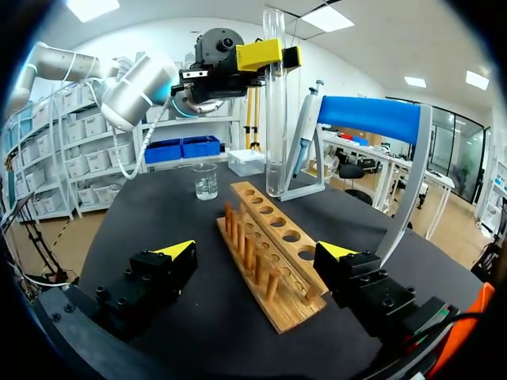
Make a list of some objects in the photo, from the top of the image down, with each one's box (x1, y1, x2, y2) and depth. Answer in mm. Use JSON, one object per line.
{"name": "blue plastic bin", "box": [182, 135, 220, 158], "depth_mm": 1671}
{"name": "blue plastic bin", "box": [144, 139, 181, 164], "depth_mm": 1515}
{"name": "white storage bin", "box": [107, 143, 135, 167], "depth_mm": 1391}
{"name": "clear plastic box", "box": [228, 150, 265, 177], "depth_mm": 561}
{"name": "black office chair", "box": [339, 164, 372, 206], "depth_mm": 1407}
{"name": "wooden test tube rack", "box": [217, 203, 326, 333], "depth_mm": 171}

